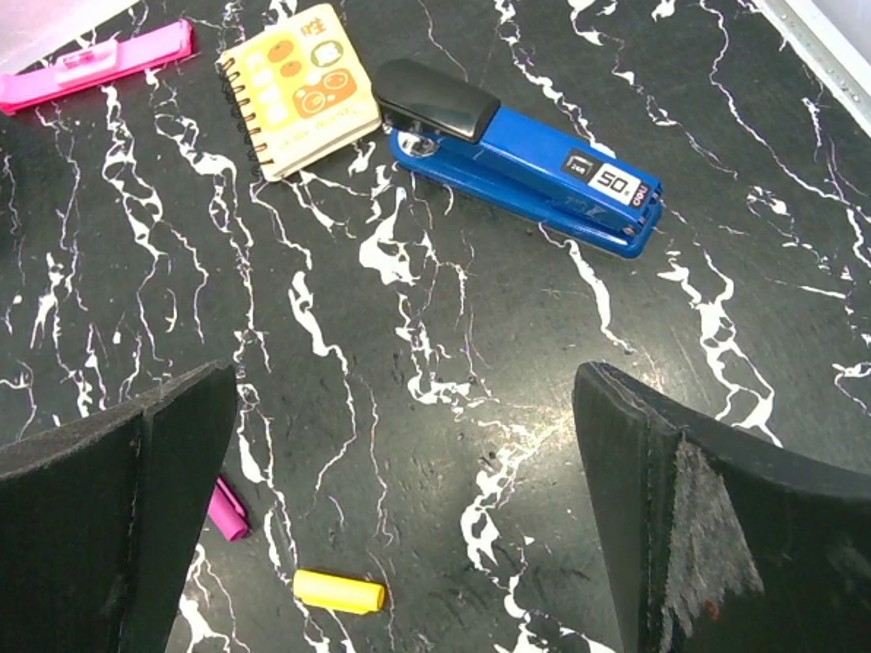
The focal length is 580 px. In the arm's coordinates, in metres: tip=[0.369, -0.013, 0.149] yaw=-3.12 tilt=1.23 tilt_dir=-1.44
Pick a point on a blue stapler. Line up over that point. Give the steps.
Blue stapler: at (455, 135)
Going straight down, the gripper lands at: (494, 431)
Offset right in the picture: about -0.003 m
Offset up in the picture: about 0.128 m
Picture right, in the arm's axes = (cos(yaw), sin(yaw)) = (cos(-3.12), sin(-3.12)) = (-1.000, -0.022)
Picture up, in the arm's axes = (-sin(yaw), cos(yaw)) = (0.022, -1.000)
Move = offset right * picture right + offset up * picture up = -0.003 * (-1.000, -0.022) + 0.128 * (0.022, -1.000) = (0.006, -0.128) m
New position = tip + move = (0.369, -0.013) + (0.006, -0.128) = (0.375, -0.141) m
Length of the move = sqrt(0.006^2 + (-0.128)^2) = 0.128 m
Lined up before moving (within 0.02 m)? 0.128 >= 0.02, so no
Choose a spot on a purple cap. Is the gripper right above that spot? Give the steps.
Purple cap: at (224, 510)
Going straight down, the gripper lands at: (494, 431)
Offset right in the picture: about -0.136 m
Offset up in the picture: about -0.036 m
Picture right, in the arm's axes = (cos(yaw), sin(yaw)) = (cos(-3.12), sin(-3.12)) = (-1.000, -0.022)
Picture up, in the arm's axes = (-sin(yaw), cos(yaw)) = (0.022, -1.000)
Move = offset right * picture right + offset up * picture up = -0.136 * (-1.000, -0.022) + (-0.036) * (0.022, -1.000) = (0.135, 0.039) m
New position = tip + move = (0.369, -0.013) + (0.135, 0.039) = (0.504, 0.026) m
Length of the move = sqrt(0.135^2 + 0.039^2) = 0.141 m
Lined up (within 0.02 m)? 0.141 >= 0.02, so no
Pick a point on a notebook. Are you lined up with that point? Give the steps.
Notebook: at (298, 82)
Going straight down, the gripper lands at: (494, 431)
Offset right in the picture: about -0.108 m
Offset up in the picture: about 0.211 m
Picture right, in the arm's axes = (cos(yaw), sin(yaw)) = (cos(-3.12), sin(-3.12)) = (-1.000, -0.022)
Picture up, in the arm's axes = (-sin(yaw), cos(yaw)) = (0.022, -1.000)
Move = offset right * picture right + offset up * picture up = -0.108 * (-1.000, -0.022) + 0.211 * (0.022, -1.000) = (0.113, -0.209) m
New position = tip + move = (0.369, -0.013) + (0.113, -0.209) = (0.482, -0.222) m
Length of the move = sqrt(0.113^2 + (-0.209)^2) = 0.238 m
Lined up (within 0.02 m)? 0.238 >= 0.02, so no
